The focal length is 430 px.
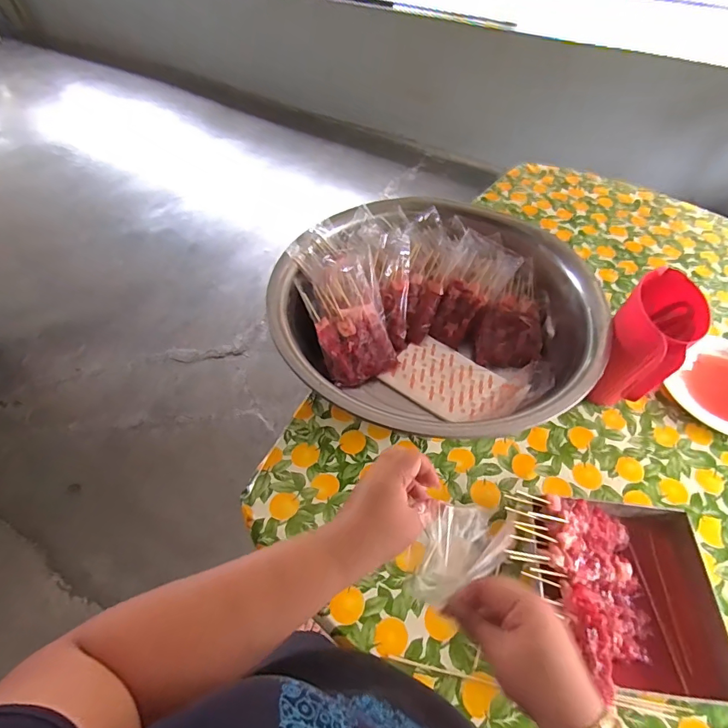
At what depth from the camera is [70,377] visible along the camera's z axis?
162.7 cm

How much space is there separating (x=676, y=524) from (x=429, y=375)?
1.472 ft

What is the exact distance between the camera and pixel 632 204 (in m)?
1.220

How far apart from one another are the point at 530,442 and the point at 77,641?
679mm

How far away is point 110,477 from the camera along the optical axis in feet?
4.735

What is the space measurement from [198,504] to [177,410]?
0.360 m

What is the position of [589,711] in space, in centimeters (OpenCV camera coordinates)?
(16.0, 24.7, 30.5)

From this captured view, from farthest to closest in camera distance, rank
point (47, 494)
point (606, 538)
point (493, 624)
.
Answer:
point (47, 494) > point (606, 538) > point (493, 624)

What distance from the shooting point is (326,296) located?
0.833 metres

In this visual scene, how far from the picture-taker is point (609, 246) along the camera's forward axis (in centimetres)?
110.6

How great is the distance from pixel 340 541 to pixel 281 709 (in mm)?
171

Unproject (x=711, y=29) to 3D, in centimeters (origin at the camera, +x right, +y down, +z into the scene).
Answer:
(146.6, -141.1, 180.7)

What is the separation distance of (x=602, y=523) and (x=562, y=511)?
0.230 ft

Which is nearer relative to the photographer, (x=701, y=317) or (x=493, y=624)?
(x=493, y=624)

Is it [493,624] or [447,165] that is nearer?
[493,624]

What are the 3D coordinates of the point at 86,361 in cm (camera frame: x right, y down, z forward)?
(-106.5, -0.9, 164.7)

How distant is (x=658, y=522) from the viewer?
664 mm

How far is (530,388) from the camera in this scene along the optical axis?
77.8 cm

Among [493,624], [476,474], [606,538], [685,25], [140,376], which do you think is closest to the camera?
[493,624]

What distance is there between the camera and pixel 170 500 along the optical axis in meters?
1.450

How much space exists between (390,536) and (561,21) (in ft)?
8.946

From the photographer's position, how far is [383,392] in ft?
2.690

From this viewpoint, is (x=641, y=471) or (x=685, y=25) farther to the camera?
(x=685, y=25)
